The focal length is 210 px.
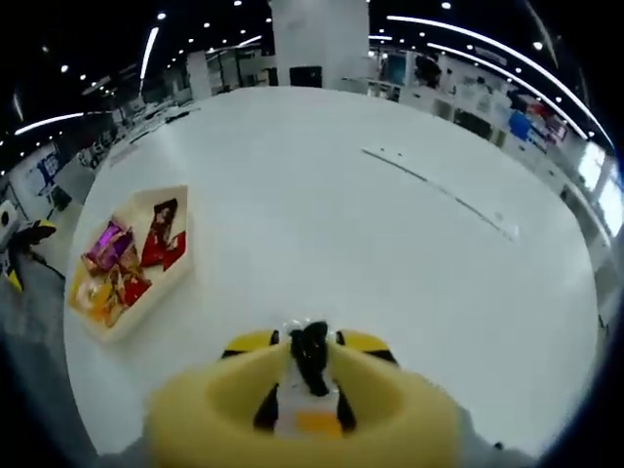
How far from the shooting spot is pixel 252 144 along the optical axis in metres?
0.36

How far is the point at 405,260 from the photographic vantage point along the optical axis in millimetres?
174

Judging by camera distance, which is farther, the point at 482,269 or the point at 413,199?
the point at 413,199

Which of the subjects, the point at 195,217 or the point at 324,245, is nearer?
the point at 324,245

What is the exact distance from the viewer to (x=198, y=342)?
0.13 metres

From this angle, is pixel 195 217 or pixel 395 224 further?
pixel 195 217

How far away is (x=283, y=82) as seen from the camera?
8.018ft

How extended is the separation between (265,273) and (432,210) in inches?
8.16

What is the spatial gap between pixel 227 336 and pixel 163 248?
113 millimetres

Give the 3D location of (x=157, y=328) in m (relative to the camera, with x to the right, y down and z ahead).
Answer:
(-0.134, 0.079, 0.134)

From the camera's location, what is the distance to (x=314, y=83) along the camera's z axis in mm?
2040

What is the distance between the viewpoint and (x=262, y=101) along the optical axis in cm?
69.4

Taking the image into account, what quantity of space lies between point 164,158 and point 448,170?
61.9cm

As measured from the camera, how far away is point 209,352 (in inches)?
4.95

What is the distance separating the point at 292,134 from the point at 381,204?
0.876ft

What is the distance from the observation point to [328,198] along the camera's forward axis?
23.7 cm

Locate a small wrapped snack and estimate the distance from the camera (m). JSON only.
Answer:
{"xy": [311, 368], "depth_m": 0.096}

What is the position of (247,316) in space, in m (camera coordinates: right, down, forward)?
(-0.047, 0.060, 0.147)
